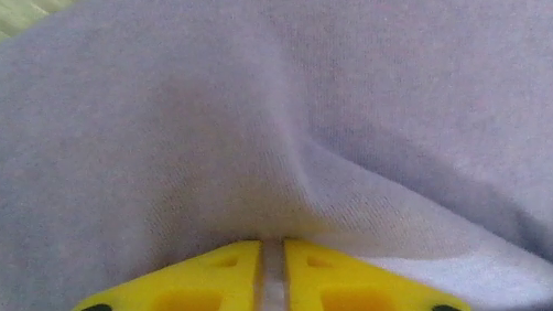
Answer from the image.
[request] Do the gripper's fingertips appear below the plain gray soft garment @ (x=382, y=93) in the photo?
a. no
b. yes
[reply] b.
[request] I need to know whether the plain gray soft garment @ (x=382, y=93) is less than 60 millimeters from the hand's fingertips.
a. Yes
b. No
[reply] a.
